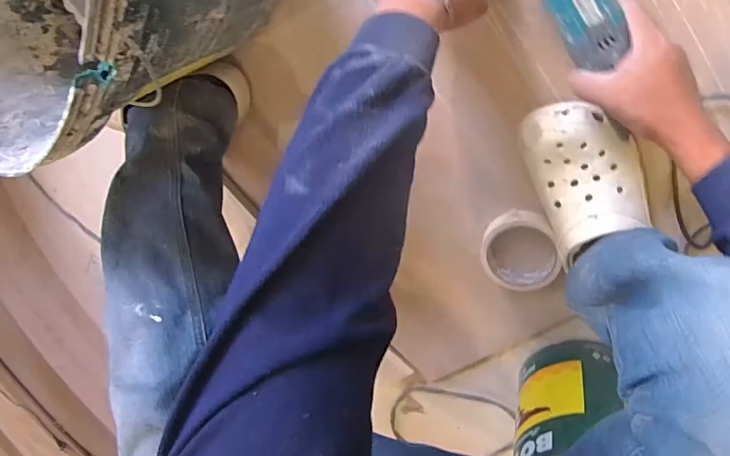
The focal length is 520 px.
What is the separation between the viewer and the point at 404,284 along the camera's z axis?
66.8cm

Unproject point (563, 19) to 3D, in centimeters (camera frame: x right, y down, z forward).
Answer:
(15.7, -17.2, 37.7)

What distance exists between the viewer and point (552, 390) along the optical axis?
0.574 meters

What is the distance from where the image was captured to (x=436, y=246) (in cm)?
61.9

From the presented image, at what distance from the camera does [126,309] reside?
0.449m

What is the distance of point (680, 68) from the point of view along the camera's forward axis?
1.125 feet

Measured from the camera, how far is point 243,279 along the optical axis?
9.41 inches

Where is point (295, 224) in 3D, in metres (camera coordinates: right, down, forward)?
(-0.033, -0.002, 0.245)

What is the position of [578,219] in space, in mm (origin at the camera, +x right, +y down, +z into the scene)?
(211, -7, 482)

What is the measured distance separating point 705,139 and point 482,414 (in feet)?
1.961

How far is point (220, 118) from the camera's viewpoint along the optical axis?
0.537 m

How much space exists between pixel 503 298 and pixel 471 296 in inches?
1.57

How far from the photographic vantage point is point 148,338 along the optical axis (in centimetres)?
44.2

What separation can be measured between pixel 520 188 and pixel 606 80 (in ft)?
0.657

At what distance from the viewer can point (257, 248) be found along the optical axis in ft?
0.810
